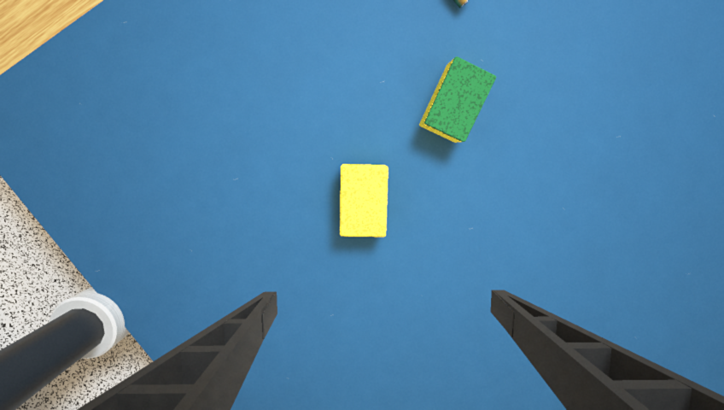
end effector tip to the sponge at [458, 100] distance	34.2 centimetres
horizontal and vertical TCP correction for the sponge at [363, 200]	left: 0.5 centimetres, up: 0.6 centimetres
pixel [460, 206] sideways correction	right: 13.0 centimetres
jaw tips to the sponge at [363, 200] forward along the approach axis	29.9 centimetres
